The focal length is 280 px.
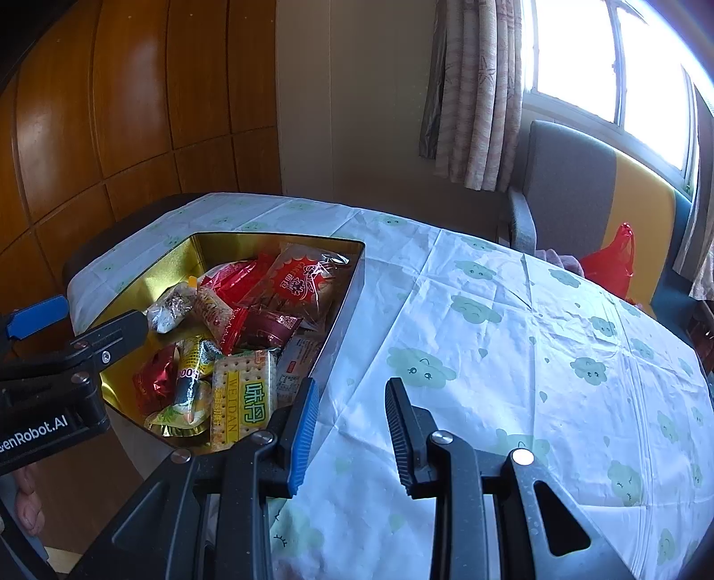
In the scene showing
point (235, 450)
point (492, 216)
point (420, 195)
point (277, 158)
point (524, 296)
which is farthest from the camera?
point (277, 158)

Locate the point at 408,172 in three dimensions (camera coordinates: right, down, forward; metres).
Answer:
(0.301, -0.727, 1.287)

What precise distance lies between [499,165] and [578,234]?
425mm

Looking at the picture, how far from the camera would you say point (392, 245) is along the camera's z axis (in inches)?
16.71

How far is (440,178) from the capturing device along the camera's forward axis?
47.86 inches

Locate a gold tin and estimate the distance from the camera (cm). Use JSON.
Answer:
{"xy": [348, 290], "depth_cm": 24.3}

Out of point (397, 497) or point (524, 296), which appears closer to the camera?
point (397, 497)

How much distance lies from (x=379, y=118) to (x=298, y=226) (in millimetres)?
1126

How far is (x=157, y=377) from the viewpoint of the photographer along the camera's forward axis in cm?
19.8

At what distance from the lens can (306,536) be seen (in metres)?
0.13

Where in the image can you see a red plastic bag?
[611, 263]

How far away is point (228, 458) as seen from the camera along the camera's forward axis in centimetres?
6.7

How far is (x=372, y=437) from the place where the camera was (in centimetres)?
19.4

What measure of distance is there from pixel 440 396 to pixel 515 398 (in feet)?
0.27

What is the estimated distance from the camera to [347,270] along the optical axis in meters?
0.30

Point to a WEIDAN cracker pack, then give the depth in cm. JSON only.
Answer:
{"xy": [243, 397], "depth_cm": 18.2}

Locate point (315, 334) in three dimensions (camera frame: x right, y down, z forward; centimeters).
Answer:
(-3.2, 2.1, 24.9)

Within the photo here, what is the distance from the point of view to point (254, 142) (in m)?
1.37

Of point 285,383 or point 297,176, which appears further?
point 297,176

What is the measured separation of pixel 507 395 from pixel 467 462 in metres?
0.20
